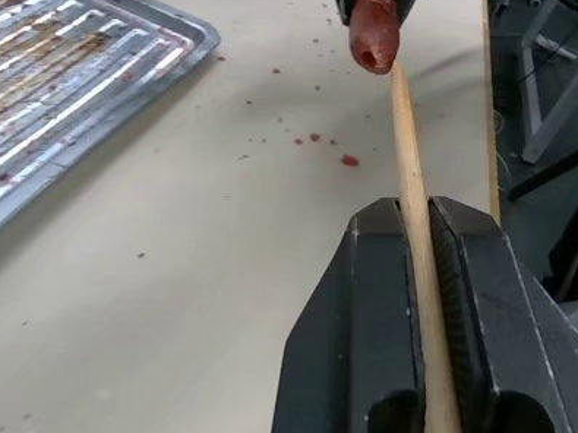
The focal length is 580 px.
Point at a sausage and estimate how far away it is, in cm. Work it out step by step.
Pixel: (375, 2)
Opposite edges: (351, 15), (397, 15)
Apparent span = 397 - 351 = 46 px
Actual span: about 1.8 cm
Depth = focal length * actual span / apparent span = 580 * 1.8 / 46 = 22.7 cm
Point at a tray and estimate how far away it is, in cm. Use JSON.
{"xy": [32, 54], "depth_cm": 25.3}
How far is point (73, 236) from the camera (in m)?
0.19
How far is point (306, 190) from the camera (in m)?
0.25
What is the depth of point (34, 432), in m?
0.15
